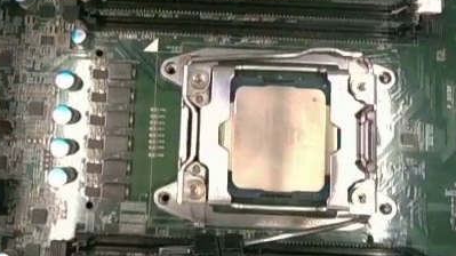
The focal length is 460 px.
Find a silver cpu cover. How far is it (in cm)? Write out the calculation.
Position in the image: (271, 137)
Edges: (181, 132), (376, 142)
Span in the image = sqrt((376 - 181)^2 + (142 - 132)^2) = 195 px
Real span ≈ 8.2 cm
Depth = focal length * real span / span in the image = 460 * 8.2 / 195 = 19.3 cm
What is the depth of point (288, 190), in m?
0.186
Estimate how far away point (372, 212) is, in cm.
18.7
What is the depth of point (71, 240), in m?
0.180
